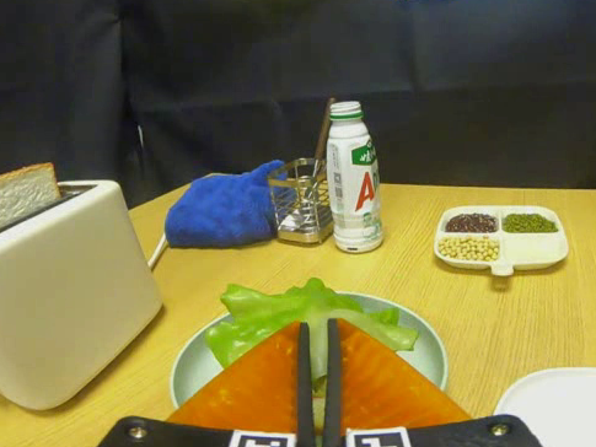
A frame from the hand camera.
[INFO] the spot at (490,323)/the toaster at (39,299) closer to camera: toaster at (39,299)
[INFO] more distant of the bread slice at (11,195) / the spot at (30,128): spot at (30,128)
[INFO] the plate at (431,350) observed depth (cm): 28.8
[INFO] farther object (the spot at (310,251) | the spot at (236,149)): spot at (236,149)
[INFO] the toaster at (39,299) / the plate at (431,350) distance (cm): 30.1
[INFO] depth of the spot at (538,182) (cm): 58.1
